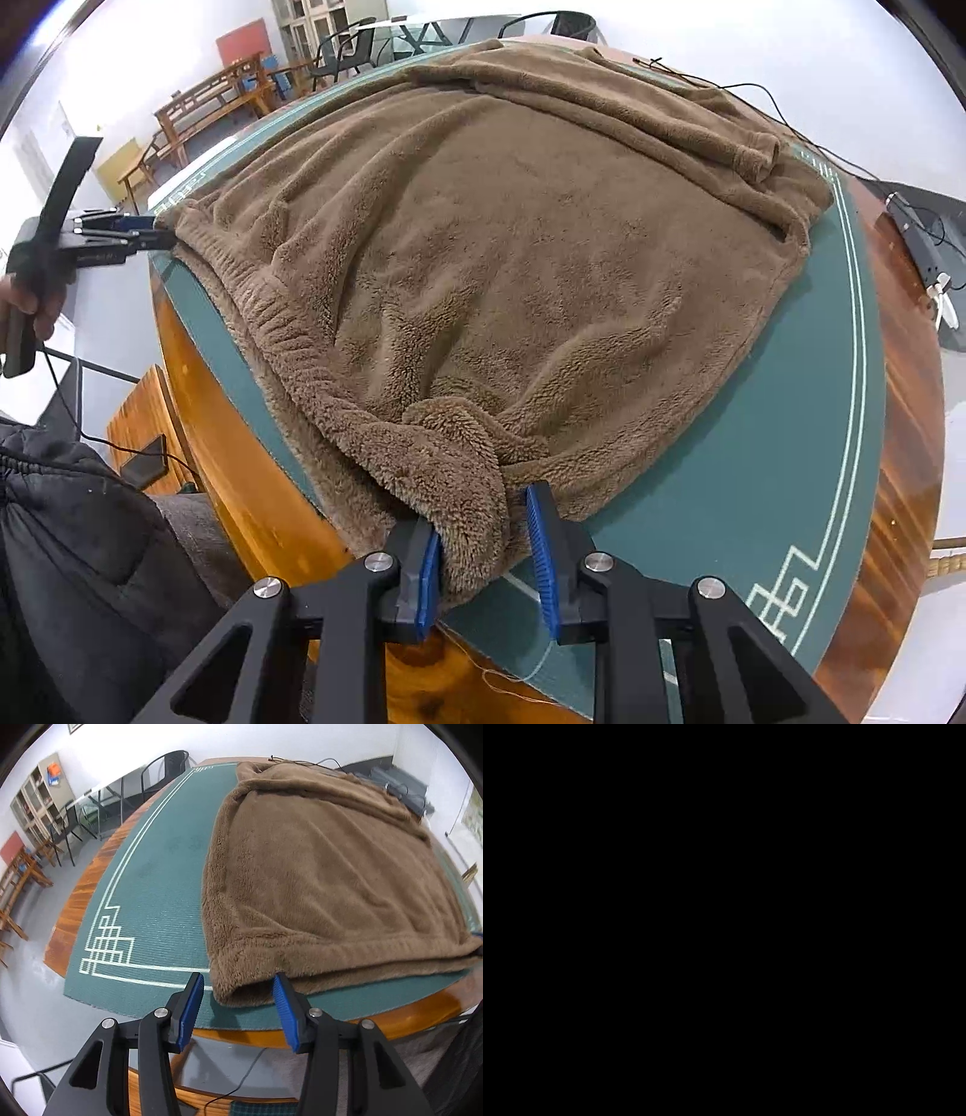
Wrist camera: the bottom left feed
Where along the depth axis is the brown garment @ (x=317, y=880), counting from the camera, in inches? 7 inches from the camera.
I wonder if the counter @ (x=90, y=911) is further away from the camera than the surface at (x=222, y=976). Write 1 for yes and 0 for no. 1
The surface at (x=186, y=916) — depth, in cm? 17 centimeters or so.
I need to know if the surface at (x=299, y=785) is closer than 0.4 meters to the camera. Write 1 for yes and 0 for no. 1
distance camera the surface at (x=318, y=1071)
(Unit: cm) 4 centimeters.
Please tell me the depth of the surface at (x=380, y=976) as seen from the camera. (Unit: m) 0.12 meters or so.
